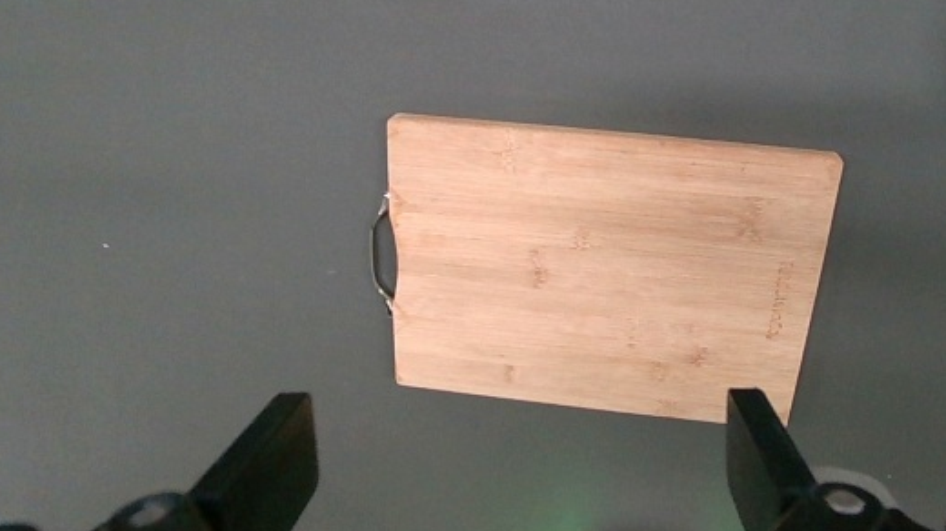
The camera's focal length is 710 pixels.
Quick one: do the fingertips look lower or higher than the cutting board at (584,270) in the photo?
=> lower
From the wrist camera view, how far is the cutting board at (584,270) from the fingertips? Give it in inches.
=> 15.0 in
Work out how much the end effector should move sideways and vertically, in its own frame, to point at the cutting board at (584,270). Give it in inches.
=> right: 0.9 in, down: 1.9 in
